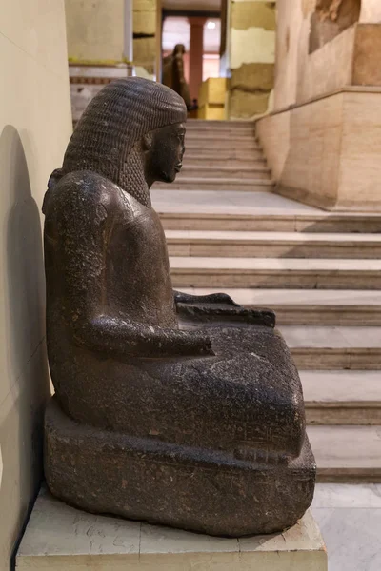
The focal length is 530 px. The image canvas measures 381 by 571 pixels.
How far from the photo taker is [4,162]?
5.12 ft

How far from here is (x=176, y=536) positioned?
160cm

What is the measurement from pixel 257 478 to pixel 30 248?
3.44ft

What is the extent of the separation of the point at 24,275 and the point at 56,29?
1294 millimetres

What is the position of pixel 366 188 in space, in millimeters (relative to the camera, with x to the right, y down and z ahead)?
(1591, -875, 4801)

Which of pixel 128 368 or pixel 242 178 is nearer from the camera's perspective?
pixel 128 368

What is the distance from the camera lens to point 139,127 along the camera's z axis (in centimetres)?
160

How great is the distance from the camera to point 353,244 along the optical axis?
14.1 ft

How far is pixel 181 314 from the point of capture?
207cm

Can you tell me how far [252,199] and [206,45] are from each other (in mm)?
17392

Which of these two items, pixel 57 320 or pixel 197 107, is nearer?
pixel 57 320

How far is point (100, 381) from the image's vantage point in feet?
5.19

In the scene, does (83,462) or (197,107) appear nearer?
(83,462)

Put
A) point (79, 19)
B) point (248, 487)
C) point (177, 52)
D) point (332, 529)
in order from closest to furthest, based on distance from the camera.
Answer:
point (248, 487) < point (332, 529) < point (79, 19) < point (177, 52)

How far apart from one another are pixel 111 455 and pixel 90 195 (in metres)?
0.76

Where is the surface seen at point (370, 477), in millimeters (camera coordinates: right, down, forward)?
(878, 939, 2594)

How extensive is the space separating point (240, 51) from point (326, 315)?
902 centimetres

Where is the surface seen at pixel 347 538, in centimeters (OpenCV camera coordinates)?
(65, 105, 220)

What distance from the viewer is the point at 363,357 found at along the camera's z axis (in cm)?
326

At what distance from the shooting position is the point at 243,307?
6.82 feet

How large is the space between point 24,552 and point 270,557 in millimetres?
708

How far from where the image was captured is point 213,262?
410cm

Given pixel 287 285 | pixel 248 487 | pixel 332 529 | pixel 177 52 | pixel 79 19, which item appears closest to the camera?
pixel 248 487
